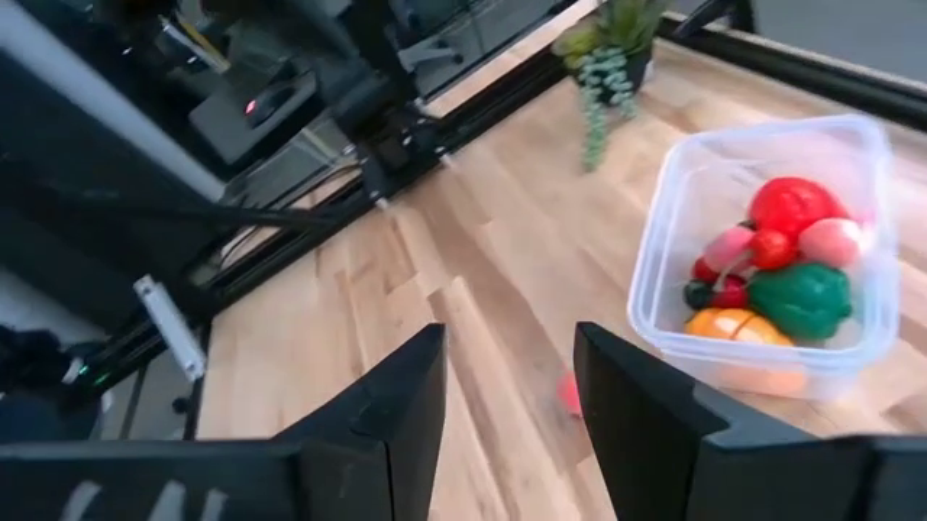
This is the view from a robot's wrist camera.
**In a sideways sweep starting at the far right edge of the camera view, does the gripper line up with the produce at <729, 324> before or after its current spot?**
before

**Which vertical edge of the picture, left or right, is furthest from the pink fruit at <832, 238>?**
left

